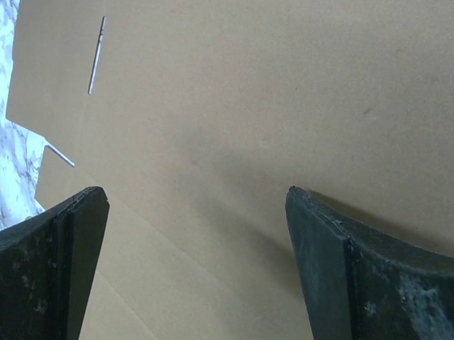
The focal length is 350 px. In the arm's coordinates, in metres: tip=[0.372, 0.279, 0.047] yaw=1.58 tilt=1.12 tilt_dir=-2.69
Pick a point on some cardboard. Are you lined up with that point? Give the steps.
Cardboard: pixel (335, 76)
Going straight down, the gripper lands at: (241, 192)
Error right in the image ≈ 0.050 m
Error up in the image ≈ 0.049 m
Image right, in the arm's axes = (cos(yaw), sin(yaw)) = (cos(1.58), sin(1.58)) = (-0.009, 1.000)
Image up, in the arm's axes = (-sin(yaw), cos(yaw)) = (-1.000, -0.009)
Move = error right × image right + error up × image up = 0.050 × (-0.009, 1.000) + 0.049 × (-1.000, -0.009) = (-0.049, 0.050) m
New position = tip + move = (0.372, 0.279) + (-0.049, 0.050) = (0.323, 0.329) m
Distance to move = √((-0.049)² + 0.050²) = 0.070 m
Lined up (within 0.02 m)? 0.070 ≥ 0.02, so no
